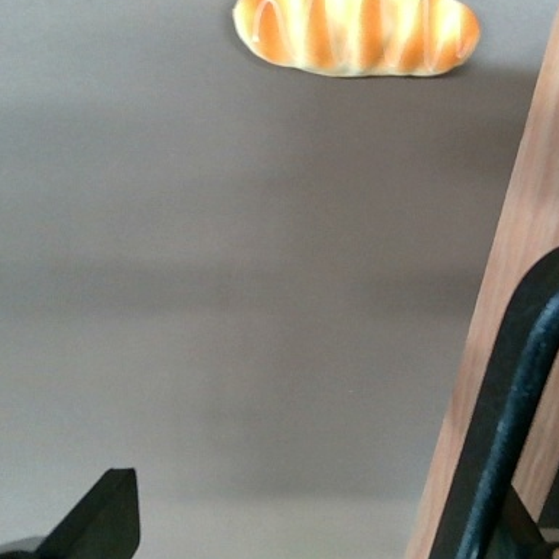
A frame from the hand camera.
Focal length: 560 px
Looking at the image, how far left or right of the fingertips is the handle? I need it in inches. Answer: 2 inches to the right
How far must I push the gripper forward so the fingertips line up with the bread roll? I need it in inches. Answer: ~6 inches
Check the wrist cam and decide if the hand goes up or down to aim at the handle. Answer: up
Estimate the vertical offset, in the end effector's frame, from the end-effector axis to the bread roll. I need it in inches. Answer: 6 inches up
Which way must you shift to be aligned with the bread roll: left or right? Answer: right
